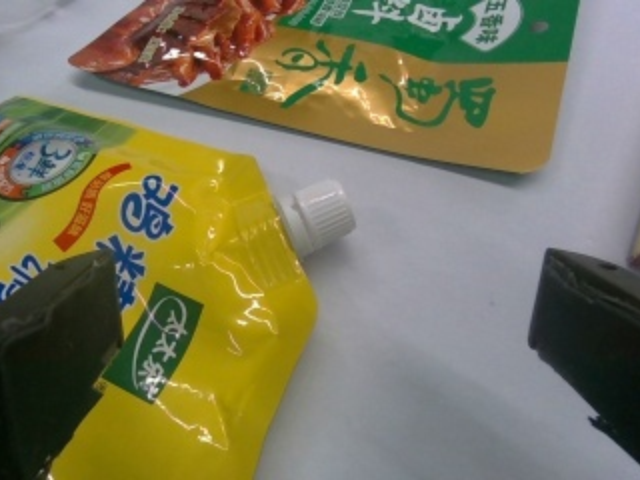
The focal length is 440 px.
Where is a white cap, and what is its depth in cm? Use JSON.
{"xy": [319, 221], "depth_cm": 13.4}
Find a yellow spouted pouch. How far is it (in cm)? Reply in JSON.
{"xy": [45, 185], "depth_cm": 15.7}
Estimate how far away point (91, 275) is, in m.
0.078
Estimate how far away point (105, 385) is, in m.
0.126
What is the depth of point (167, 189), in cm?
15.1
